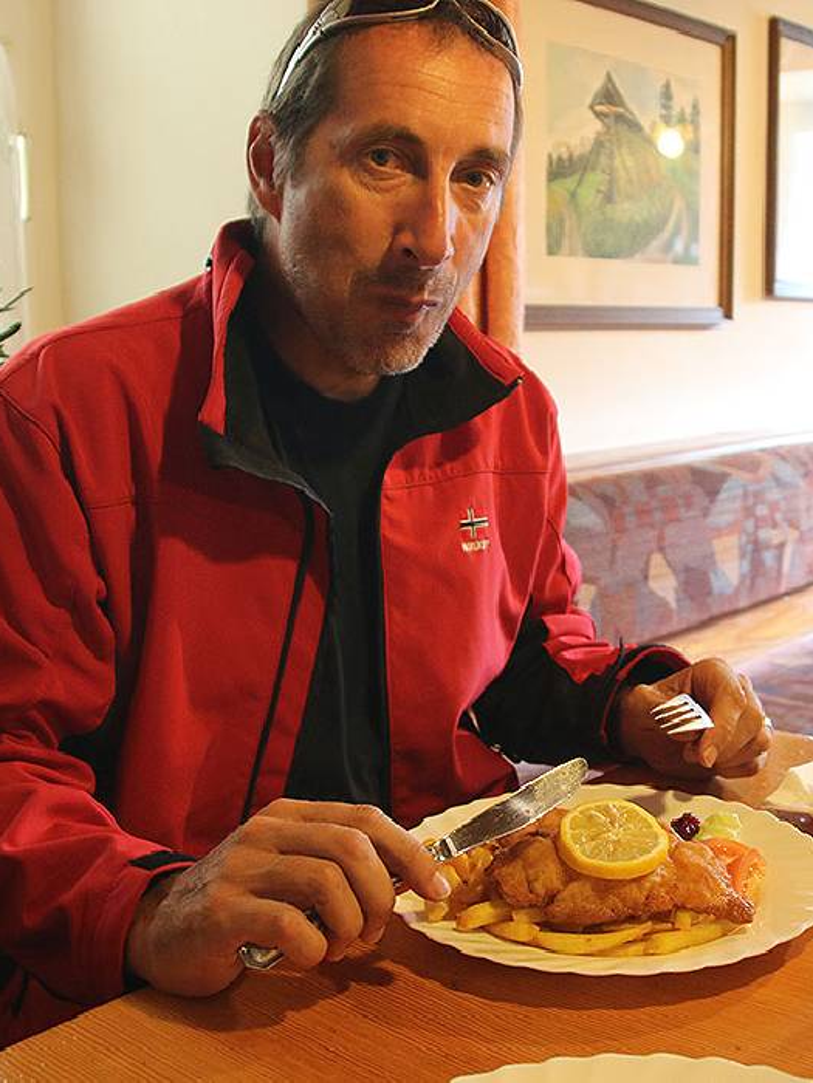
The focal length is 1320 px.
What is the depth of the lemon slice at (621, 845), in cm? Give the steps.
Edge pixels: (558, 838), (670, 838)
Physical size ~ 8.1 cm
Size in pixels = 670 - 558 = 112 px
Distance from the camera = focal length * physical size / size in pixels = 1320 * 8.1 / 112 = 95.5 cm
